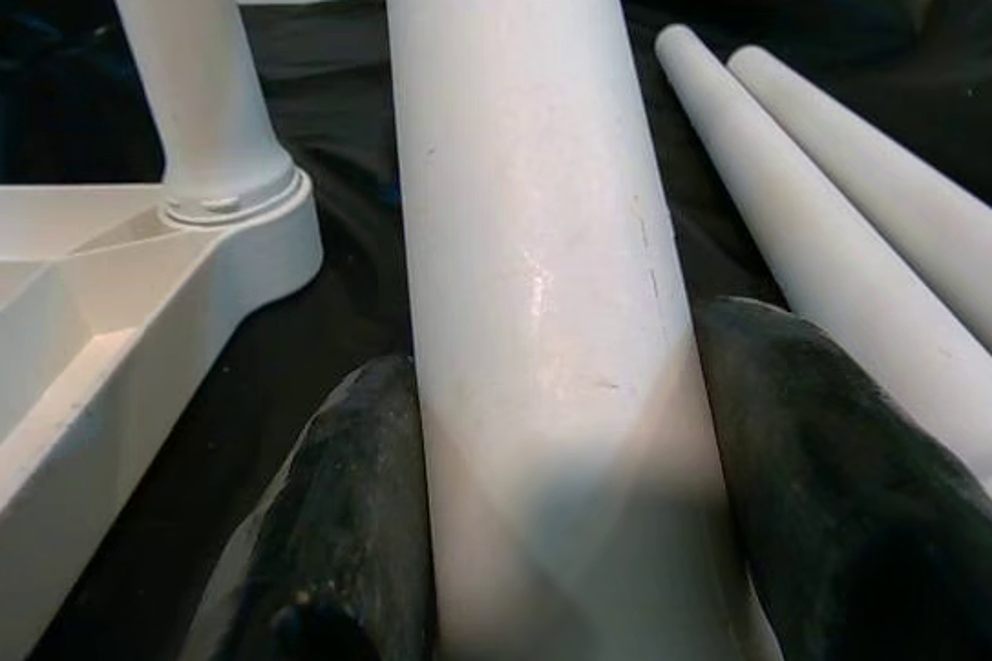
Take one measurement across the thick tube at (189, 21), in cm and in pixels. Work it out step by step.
Physical size ≈ 3.5 cm
Edges: (128, 39), (233, 9)
Size in the image = √((233 - 128)² + (39 - 9)²) = 109 px
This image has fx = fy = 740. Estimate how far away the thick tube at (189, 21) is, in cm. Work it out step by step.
Distance from the camera = focal length × physical size / size in the image = 740 × 3.5 / 109 = 23.8 cm
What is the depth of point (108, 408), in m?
0.177
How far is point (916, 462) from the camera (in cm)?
5.9
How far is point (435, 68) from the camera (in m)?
0.102
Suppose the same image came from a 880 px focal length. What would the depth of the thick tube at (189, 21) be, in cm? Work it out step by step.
Distance from the camera = focal length × physical size / size in the image = 880 × 3.5 / 109 = 28.3 cm
